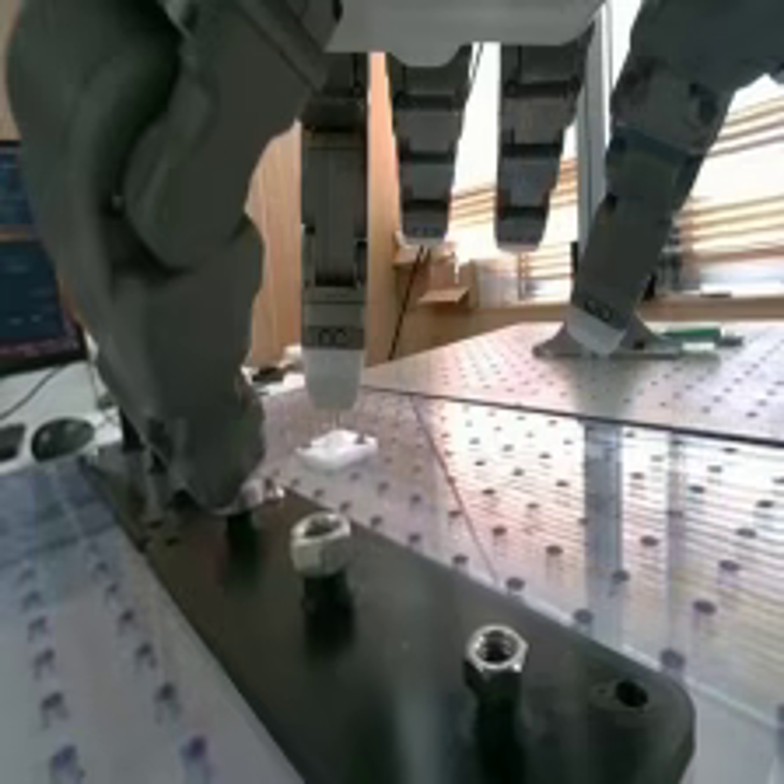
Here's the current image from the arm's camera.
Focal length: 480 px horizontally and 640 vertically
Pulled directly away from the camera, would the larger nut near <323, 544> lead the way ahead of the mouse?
No
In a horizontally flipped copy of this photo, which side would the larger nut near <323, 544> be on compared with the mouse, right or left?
Left
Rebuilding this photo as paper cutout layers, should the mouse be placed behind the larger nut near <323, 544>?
Yes
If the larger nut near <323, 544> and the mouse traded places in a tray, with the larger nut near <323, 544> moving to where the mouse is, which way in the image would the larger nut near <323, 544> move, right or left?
Left
